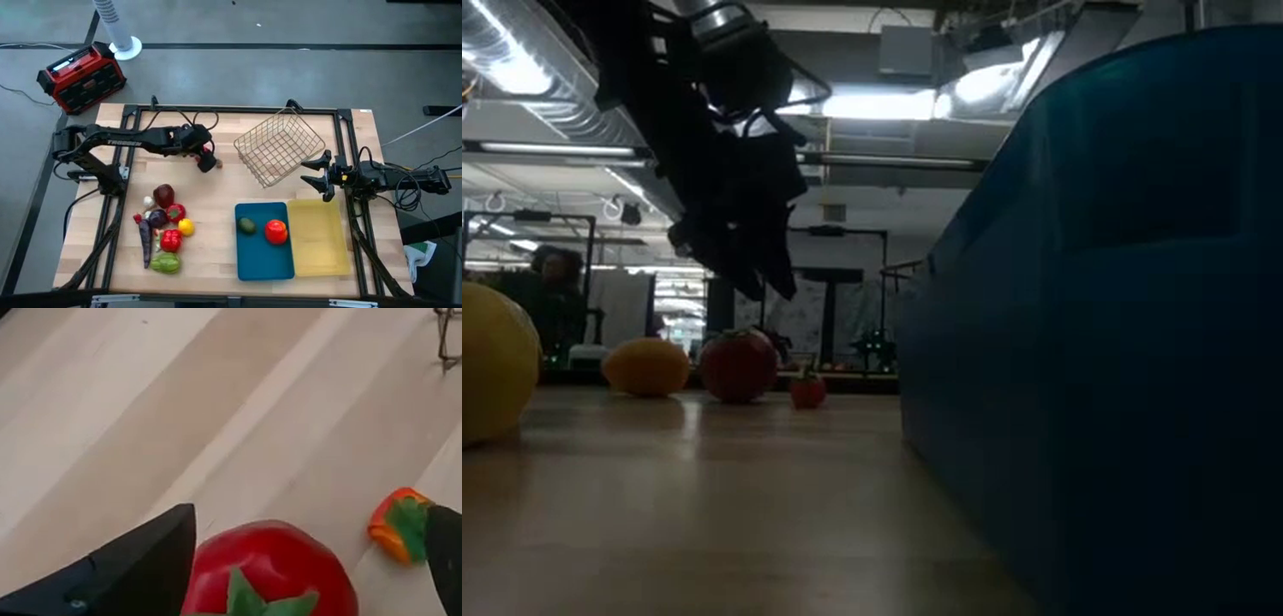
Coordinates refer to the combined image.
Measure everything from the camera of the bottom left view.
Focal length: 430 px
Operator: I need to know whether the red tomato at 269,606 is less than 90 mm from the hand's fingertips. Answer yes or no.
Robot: yes
